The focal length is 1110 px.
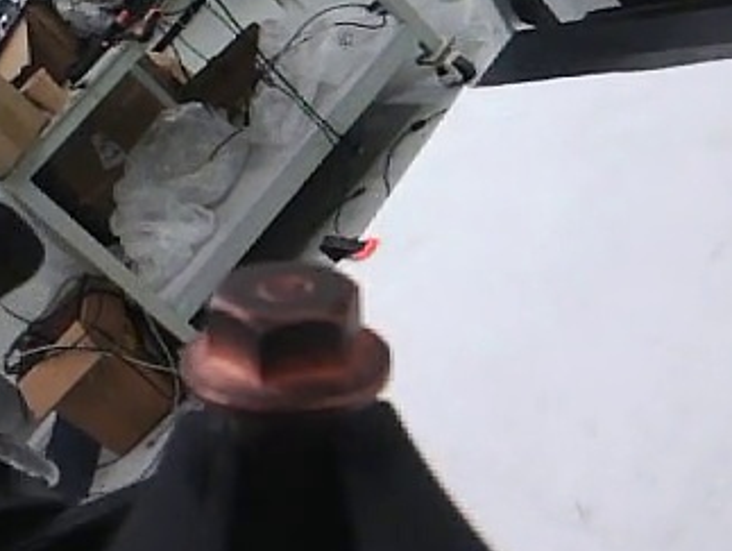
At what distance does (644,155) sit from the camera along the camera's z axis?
24.53 inches

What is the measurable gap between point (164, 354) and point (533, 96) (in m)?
1.65

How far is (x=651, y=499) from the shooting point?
469 mm

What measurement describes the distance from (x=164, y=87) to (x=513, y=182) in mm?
1917

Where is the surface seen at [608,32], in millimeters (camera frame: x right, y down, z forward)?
(162, -162, 747)

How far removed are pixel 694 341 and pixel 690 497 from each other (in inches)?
3.14

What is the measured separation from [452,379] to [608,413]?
0.11 metres

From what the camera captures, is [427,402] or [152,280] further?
[152,280]

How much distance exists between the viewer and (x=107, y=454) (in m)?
2.29

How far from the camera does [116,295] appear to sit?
2.25m

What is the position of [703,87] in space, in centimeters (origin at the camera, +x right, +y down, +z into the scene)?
(18.7, -10.5, 63.1)

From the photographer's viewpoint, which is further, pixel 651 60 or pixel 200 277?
pixel 200 277

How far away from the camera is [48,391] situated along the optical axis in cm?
216.6

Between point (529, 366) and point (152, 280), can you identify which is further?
point (152, 280)

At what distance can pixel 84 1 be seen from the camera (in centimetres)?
212.3

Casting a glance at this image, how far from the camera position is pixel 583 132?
676mm

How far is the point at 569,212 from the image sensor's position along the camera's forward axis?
2.074ft

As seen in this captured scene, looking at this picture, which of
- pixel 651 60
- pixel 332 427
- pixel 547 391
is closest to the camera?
pixel 332 427

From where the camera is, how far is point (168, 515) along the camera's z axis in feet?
0.31

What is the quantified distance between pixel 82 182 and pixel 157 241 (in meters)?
0.25

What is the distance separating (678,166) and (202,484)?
535 mm

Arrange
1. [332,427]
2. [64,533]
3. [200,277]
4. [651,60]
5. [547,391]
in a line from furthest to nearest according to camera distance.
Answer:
[200,277] > [651,60] > [547,391] > [64,533] > [332,427]

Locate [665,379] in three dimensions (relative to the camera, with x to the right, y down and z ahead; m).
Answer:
(0.129, 0.044, 0.506)
